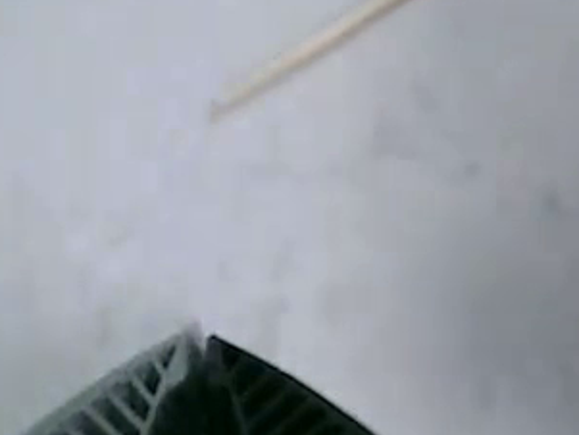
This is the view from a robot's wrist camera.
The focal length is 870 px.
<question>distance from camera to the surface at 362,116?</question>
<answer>About 232 mm</answer>
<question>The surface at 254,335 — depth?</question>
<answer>About 212 mm</answer>
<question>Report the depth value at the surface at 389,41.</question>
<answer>About 241 mm</answer>
